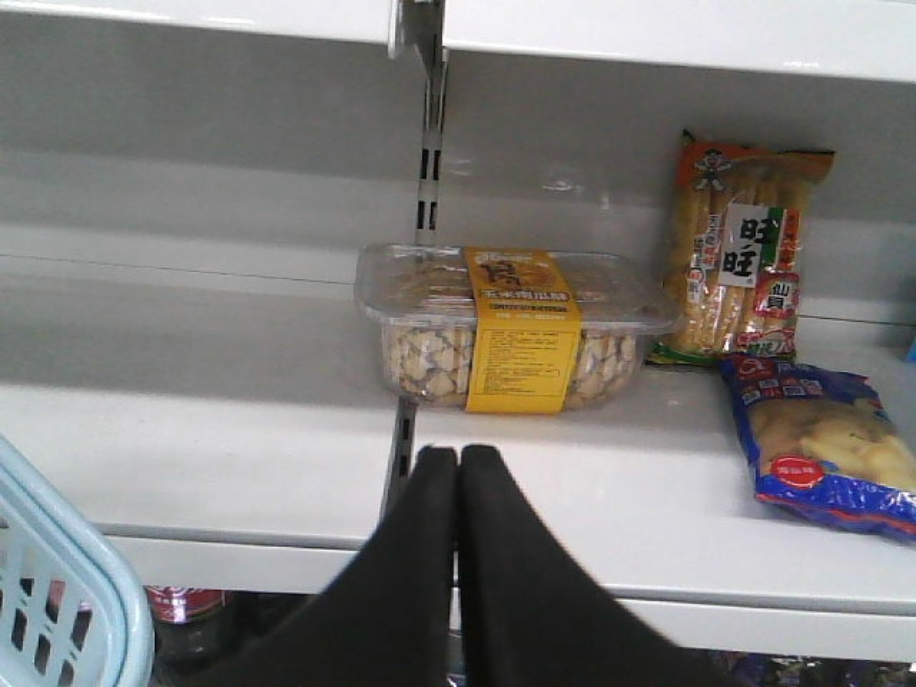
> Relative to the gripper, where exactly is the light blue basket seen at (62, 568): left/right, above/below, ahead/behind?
15.5 centimeters to the left; 12.0 centimeters down; 12.3 centimeters forward.
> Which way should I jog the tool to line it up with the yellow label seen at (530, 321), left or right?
Right.
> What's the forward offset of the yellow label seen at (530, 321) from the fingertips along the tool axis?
35.4 centimeters.
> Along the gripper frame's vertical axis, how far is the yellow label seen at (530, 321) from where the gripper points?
10.6 centimeters down.
